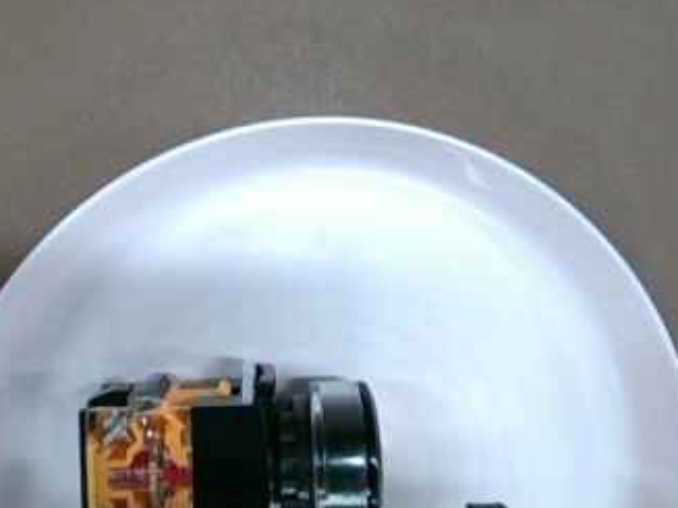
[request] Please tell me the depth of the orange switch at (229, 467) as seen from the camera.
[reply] 18.0 cm.
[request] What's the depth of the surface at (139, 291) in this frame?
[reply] 19.5 cm.
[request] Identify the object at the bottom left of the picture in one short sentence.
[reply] It is an electrical push-button or selector switch with a black and orange body.
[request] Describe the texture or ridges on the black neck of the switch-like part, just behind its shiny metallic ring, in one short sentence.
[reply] The black neck has a ribbed look, with raised ridges.
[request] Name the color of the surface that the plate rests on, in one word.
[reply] Brown
